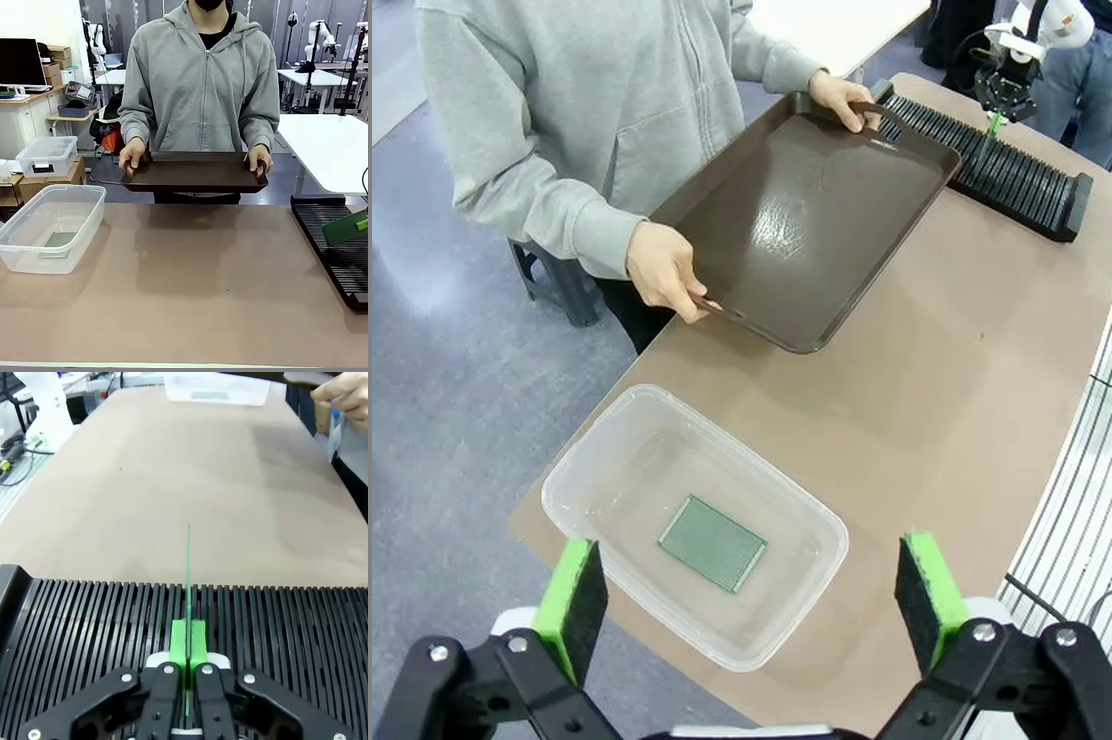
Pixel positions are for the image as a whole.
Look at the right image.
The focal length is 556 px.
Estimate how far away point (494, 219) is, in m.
0.62
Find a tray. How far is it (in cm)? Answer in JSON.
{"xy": [804, 215], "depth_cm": 69.5}
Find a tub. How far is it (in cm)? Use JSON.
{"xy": [620, 477], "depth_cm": 72.1}
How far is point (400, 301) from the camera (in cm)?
195.7
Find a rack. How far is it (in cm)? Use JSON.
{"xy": [996, 147], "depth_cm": 95.4}
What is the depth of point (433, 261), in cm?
203.3
